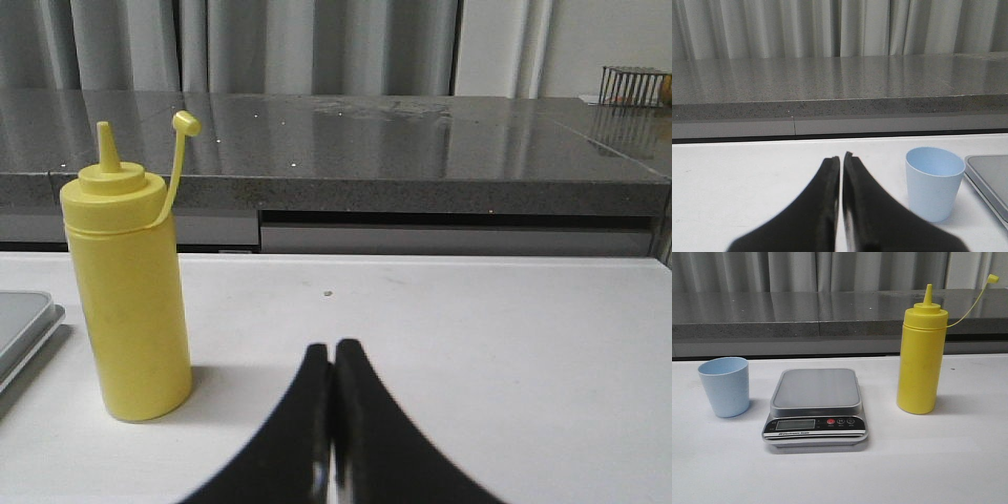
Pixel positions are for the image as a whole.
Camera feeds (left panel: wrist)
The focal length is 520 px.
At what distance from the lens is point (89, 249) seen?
30.6cm

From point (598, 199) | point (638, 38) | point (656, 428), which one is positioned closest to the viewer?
point (656, 428)

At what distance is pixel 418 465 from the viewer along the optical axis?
0.069 m

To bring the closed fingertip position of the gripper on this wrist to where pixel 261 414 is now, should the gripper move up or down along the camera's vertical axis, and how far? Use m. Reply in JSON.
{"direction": "down", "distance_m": 0.093}

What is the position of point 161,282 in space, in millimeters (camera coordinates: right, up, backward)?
(-109, -27, -333)

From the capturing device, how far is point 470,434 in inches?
14.04

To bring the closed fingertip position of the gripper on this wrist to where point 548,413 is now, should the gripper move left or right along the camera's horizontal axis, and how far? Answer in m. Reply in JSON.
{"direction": "right", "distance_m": 0.153}

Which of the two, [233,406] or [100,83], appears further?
[100,83]

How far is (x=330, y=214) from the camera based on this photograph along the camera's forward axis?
0.622 m

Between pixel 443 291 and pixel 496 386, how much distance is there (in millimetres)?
148

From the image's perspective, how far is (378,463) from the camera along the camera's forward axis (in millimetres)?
69

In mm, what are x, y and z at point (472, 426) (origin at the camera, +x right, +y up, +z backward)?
(97, -131, -364)

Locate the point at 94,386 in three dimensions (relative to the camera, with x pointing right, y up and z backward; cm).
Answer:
(-18.1, -11.1, -39.7)

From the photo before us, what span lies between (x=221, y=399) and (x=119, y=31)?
3.339 feet

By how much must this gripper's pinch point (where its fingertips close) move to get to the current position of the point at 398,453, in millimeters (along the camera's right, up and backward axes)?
(6, 2, 45)

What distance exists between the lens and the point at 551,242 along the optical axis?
2.017 feet

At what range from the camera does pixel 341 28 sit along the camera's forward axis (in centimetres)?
115.7

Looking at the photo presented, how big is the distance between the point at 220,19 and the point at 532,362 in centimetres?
95.3

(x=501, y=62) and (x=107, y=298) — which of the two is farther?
(x=501, y=62)

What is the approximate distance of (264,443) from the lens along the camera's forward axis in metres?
0.074

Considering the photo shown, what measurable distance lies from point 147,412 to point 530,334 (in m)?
0.327

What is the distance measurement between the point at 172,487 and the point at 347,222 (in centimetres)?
36.6

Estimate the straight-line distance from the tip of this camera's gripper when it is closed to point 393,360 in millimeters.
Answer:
326

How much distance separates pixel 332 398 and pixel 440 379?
0.342 meters

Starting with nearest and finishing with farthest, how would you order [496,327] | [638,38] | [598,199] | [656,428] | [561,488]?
[561,488], [656,428], [496,327], [598,199], [638,38]

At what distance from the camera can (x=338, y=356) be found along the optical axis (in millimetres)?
106
